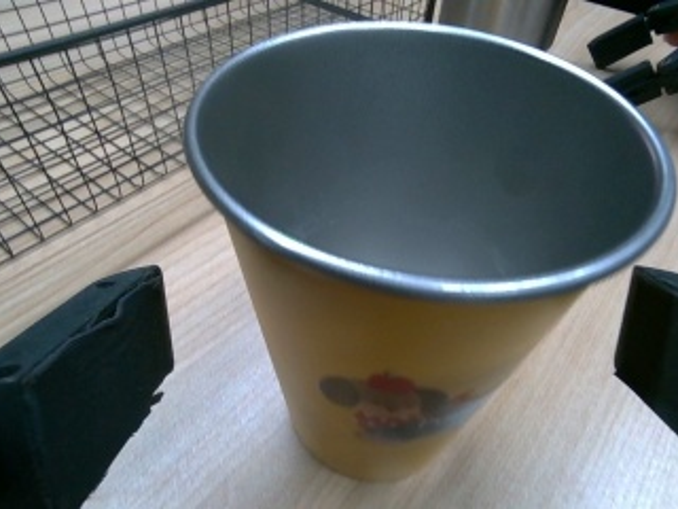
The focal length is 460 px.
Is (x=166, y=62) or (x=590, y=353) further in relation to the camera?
(x=166, y=62)

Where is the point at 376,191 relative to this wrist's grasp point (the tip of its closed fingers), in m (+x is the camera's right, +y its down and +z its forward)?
(-0.001, -0.026, 0.021)

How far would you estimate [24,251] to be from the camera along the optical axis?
20.5cm

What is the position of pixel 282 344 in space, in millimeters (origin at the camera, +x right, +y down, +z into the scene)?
(-11, 18, 91)

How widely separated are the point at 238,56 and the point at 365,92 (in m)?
0.036

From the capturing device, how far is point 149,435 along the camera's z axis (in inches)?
6.06

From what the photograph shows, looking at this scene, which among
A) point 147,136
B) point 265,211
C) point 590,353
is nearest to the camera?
point 265,211

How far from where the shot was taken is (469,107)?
11.5cm

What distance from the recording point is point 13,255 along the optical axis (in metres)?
0.203

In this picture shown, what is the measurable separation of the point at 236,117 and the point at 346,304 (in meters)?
0.052

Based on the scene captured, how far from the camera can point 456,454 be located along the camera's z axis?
15.3 centimetres

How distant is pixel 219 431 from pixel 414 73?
128mm

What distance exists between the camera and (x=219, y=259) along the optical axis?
20.8 centimetres

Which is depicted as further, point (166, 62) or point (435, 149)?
point (166, 62)

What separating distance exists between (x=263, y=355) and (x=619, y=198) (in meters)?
0.132

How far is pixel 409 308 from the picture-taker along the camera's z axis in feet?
0.199

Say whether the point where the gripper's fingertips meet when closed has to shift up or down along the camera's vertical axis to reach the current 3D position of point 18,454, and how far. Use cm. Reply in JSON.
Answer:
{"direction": "down", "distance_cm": 1.7}

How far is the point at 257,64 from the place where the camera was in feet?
0.318

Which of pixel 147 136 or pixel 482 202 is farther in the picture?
pixel 147 136

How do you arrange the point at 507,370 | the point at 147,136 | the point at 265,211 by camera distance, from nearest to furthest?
the point at 507,370, the point at 265,211, the point at 147,136

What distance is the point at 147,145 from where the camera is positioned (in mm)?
263

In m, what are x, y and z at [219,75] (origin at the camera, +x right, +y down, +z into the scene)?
(-0.023, -0.034, 0.088)

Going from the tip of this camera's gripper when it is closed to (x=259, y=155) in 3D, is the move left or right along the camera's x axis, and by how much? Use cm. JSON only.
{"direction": "left", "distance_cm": 3.0}

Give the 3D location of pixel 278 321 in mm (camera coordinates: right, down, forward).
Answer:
(-11, 12, 83)

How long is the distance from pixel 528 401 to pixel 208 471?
114 mm

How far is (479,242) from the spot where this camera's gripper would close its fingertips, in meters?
0.034

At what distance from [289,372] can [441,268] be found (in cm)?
6.3
